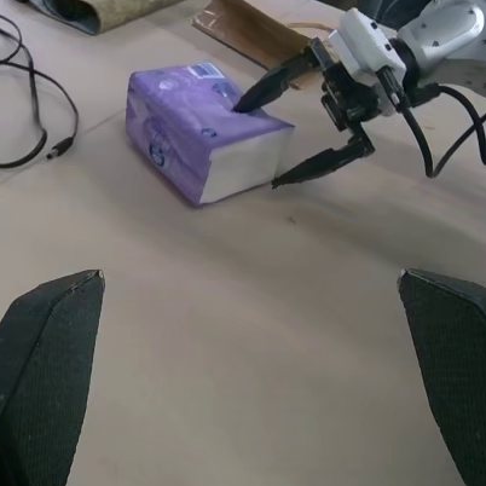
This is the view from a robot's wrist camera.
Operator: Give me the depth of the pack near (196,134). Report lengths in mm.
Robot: About 356 millimeters from the camera.
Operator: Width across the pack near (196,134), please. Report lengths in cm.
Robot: Somewhere near 14.5 centimeters.
